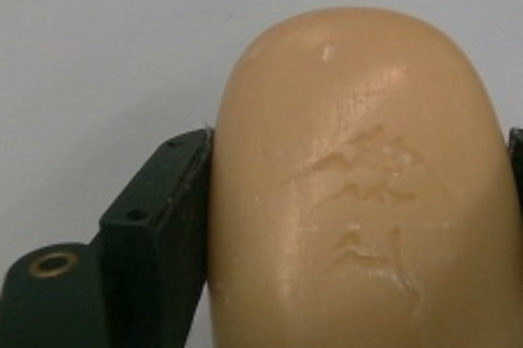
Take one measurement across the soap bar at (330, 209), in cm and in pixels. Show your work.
Actual span ~ 5.3 cm
Edge pixels: (210, 209), (517, 209)
Apparent span = 517 - 210 = 307 px
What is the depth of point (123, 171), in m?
0.171
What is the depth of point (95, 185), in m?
0.169
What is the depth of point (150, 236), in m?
0.067
